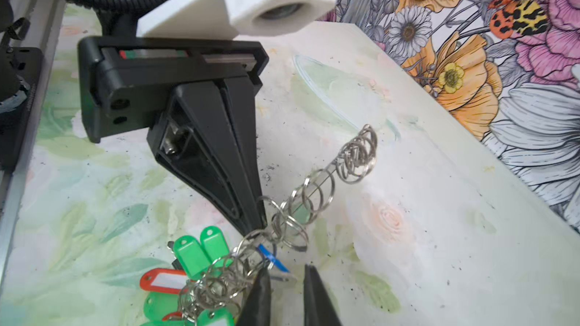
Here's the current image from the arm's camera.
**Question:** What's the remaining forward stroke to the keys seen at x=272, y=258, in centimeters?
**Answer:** 2.8

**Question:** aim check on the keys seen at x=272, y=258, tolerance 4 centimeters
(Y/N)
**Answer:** Y

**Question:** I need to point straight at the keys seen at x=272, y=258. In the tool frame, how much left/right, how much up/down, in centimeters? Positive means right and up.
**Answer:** -0.6, -2.3

